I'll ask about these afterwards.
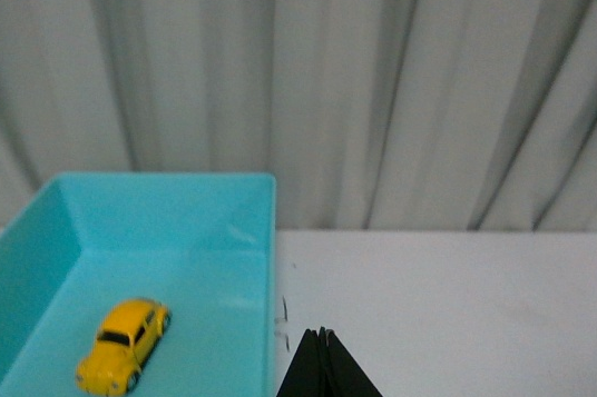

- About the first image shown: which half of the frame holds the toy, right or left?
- Left
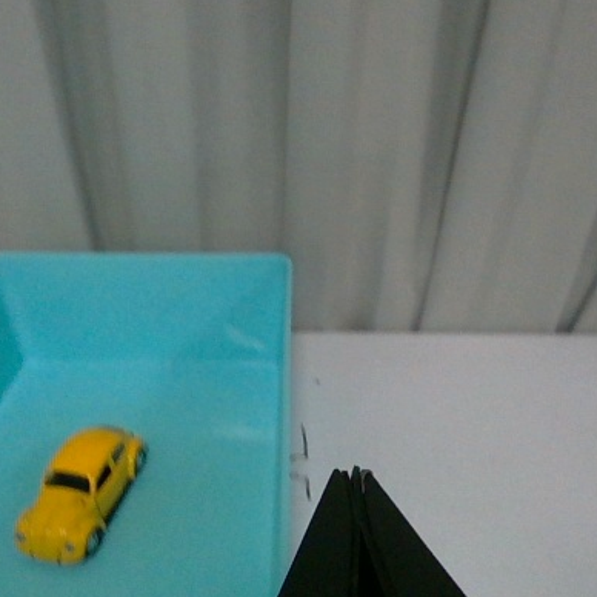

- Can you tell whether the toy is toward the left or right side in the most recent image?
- Left
